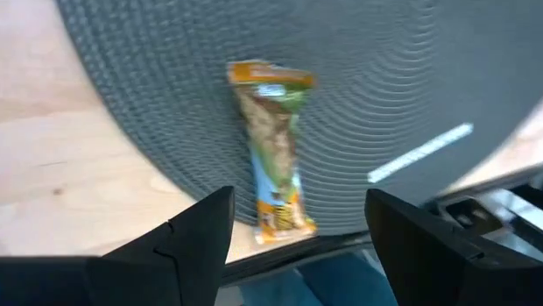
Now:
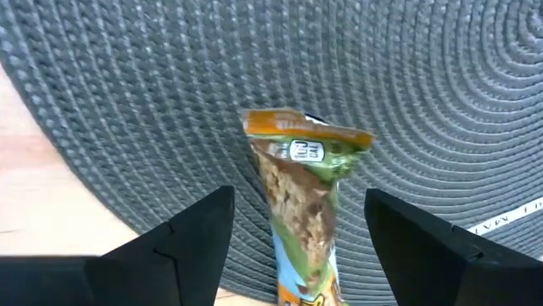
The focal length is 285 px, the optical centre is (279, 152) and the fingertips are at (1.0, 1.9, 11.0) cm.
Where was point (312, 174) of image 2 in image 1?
[276, 104]
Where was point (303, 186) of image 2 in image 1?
[271, 113]
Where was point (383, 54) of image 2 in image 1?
[321, 27]
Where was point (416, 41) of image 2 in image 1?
[343, 18]
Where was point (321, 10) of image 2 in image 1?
out of view
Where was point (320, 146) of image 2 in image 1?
[281, 86]
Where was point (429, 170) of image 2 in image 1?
[359, 112]
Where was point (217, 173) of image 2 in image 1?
[211, 114]
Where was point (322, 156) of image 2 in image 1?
[282, 92]
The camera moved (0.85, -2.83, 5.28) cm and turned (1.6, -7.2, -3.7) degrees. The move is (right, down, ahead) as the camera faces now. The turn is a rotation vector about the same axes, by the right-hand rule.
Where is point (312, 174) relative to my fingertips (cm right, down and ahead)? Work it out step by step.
Same point in image 1: (276, 104)
Lens distortion: small
Corrected for the turn = (276, 104) rotated by (-1.6, 7.2, 3.7) degrees = (315, 113)
Parallax in y = 113 - 174 = -61 px
Pixels from centre = 113 - 152 = -39 px
Depth = (focal length * move down - pixels from centre * move ahead) / parallax = (285 * (-2.83) - (-39) * 5.28) / (-61) = (-806.55 - (-205.92)) / (-61) = -600.63 / (-61) = 9.8 cm
Right of the camera = (x - centre x) * depth / focal length = (312 - 279) * 9.8 / 285 = 1.1 cm
Down from the camera = (y - centre y) * depth / focal length = (174 - 152) * 9.8 / 285 = 0.8 cm
Offset = (right, down, depth) - fingertips = (1.1, 0.8, 9.8) - (1.0, 1.9, 11.0) = (0.1, -1.1, -1.2) cm
Between the fingers? maybe
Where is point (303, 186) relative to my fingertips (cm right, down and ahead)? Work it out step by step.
Same point in image 1: (271, 113)
Lens distortion: small
Corrected for the turn = (271, 113) rotated by (-1.6, 7.2, 3.7) degrees = (309, 122)
Parallax in y = 122 - 186 = -64 px
Pixels from centre = 122 - 152 = -30 px
Depth = (focal length * move down - pixels from centre * move ahead) / parallax = (285 * (-2.83) - (-30) * 5.28) / (-64) = (-806.55 - (-158.4)) / (-64) = -648.15 / (-64) = 10.1 cm
Right of the camera = (x - centre x) * depth / focal length = (303 - 279) * 10.1 / 285 = 0.9 cm
Down from the camera = (y - centre y) * depth / focal length = (186 - 152) * 10.1 / 285 = 1.2 cm
Offset = (right, down, depth) - fingertips = (0.9, 1.2, 10.1) - (1.0, 1.9, 11.0) = (-0.1, -0.7, -0.9) cm
Between the fingers? yes
